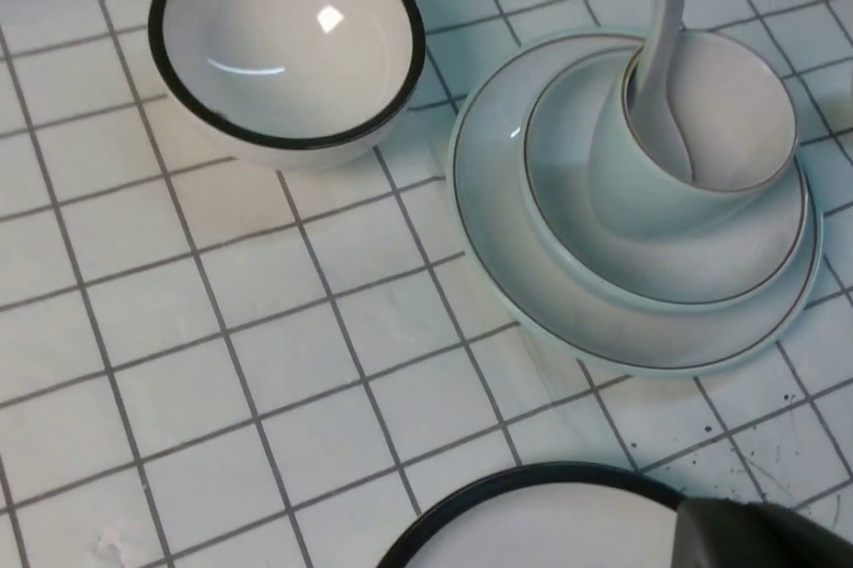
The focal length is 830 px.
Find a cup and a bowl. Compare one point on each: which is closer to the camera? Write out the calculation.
Cup: pixel (733, 108), depth ≈ 34.2 cm
Bowl: pixel (291, 72), depth ≈ 38.0 cm
Comparison: 34.2 < 38.0
Closer: cup
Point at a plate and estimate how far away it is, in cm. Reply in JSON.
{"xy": [634, 341], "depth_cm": 36.7}
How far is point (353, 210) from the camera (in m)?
0.380
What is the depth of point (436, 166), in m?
0.394
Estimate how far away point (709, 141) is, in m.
0.347
